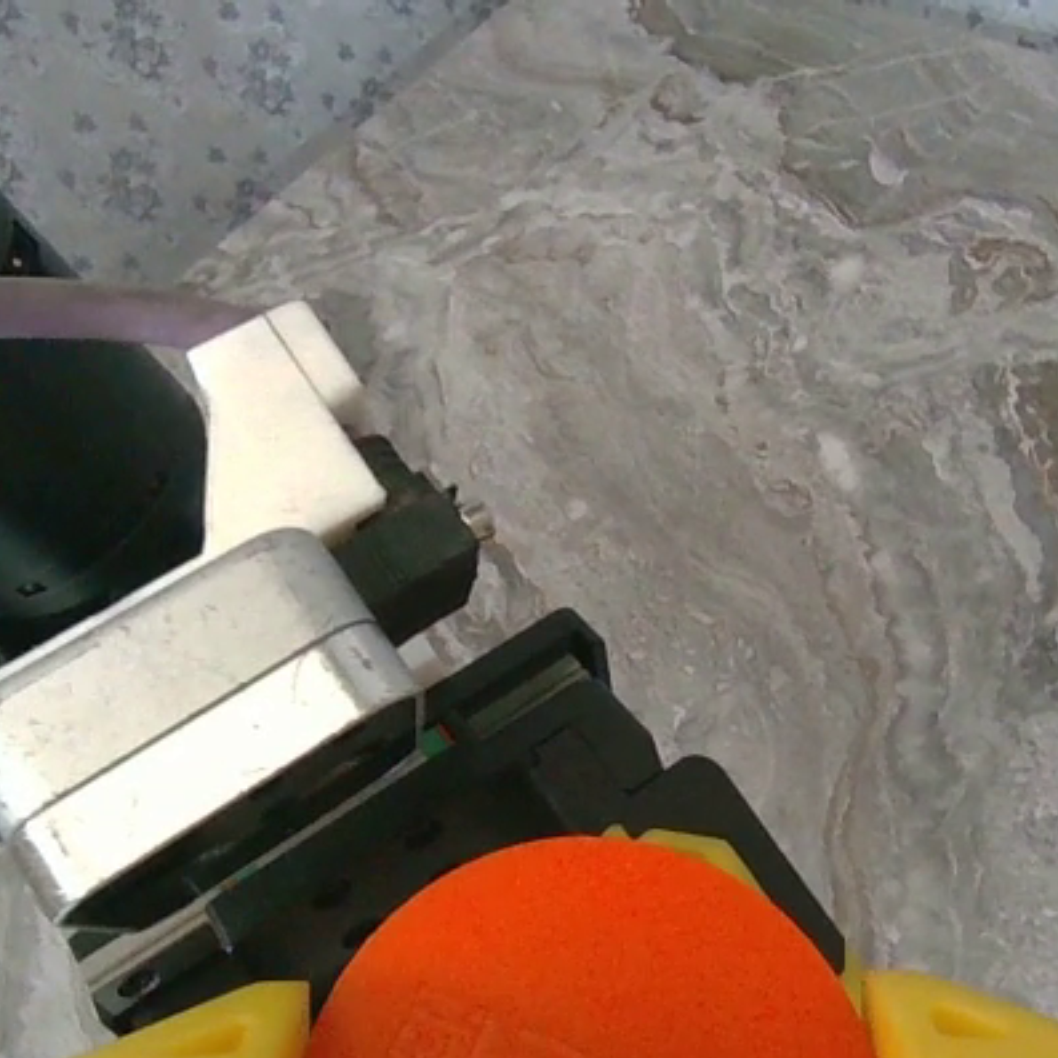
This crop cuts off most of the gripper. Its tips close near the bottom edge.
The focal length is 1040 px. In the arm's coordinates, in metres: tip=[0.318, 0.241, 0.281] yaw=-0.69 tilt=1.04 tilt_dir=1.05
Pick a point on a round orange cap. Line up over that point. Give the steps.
Round orange cap: at (595, 1054)
Where the gripper would land: (583, 1034)
Error right in the picture ≈ 0.005 m
Error up in the picture ≈ -0.004 m
Picture right, in the arm's axes = (cos(yaw), sin(yaw)) = (cos(-0.69), sin(-0.69)) = (0.771, -0.637)
Picture up, in the arm's axes = (-sin(yaw), cos(yaw)) = (0.637, 0.771)
Move = error right × picture right + error up × picture up = 0.005 × (0.771, -0.637) + (-0.004) × (0.637, 0.771) = (0.001, -0.006) m
Target = tip + move = (0.318, 0.241) + (0.001, -0.006) = (0.319, 0.235) m
Length of the move = √(0.001² + (-0.006)²) = 0.006 m
Lined up to begin with (within 0.02 m)? 0.006 < 0.02, so yes
